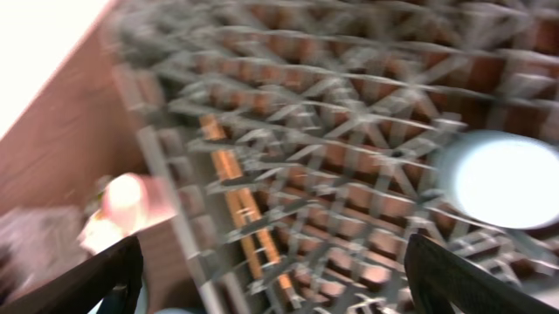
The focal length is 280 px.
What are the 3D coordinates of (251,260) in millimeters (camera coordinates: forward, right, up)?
(352, -32, -131)

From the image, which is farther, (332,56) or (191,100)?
(191,100)

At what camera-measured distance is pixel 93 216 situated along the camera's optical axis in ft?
1.703

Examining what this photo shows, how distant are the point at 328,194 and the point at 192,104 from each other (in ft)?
0.765

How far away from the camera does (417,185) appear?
0.913ft

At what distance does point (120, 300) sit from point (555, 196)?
218mm

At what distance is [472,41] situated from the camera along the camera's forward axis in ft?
0.832

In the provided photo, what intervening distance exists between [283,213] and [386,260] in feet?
0.406

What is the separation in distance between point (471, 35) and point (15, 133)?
92.8 centimetres

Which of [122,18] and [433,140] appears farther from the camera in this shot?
[122,18]

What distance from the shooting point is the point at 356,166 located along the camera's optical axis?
12.14 inches

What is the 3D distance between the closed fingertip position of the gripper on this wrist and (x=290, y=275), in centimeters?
27.2

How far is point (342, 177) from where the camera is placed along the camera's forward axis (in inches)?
12.49

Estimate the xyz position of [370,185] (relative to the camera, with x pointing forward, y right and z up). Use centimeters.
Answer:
(30.1, 10.0, -3.2)

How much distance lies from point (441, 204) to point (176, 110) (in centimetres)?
33.7

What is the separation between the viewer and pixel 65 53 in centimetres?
57.9

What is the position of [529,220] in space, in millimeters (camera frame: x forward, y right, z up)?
(165, 149, -38)

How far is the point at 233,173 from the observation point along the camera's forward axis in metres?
0.368

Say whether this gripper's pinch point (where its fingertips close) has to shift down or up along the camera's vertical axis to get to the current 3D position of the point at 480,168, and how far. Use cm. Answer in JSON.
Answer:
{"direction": "up", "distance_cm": 2.6}

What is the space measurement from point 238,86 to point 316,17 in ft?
0.421

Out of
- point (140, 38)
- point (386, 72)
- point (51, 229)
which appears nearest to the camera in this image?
point (386, 72)

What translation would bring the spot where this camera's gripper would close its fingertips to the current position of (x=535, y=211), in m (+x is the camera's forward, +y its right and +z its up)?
(0.068, 0.150, 0.002)

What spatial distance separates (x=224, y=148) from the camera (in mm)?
355

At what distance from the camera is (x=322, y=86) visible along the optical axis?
0.320 m

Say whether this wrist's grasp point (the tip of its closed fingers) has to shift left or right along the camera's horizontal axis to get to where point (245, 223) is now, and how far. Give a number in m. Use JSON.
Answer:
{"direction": "left", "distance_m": 0.039}

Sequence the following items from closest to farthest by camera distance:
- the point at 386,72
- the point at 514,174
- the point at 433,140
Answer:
the point at 514,174, the point at 433,140, the point at 386,72
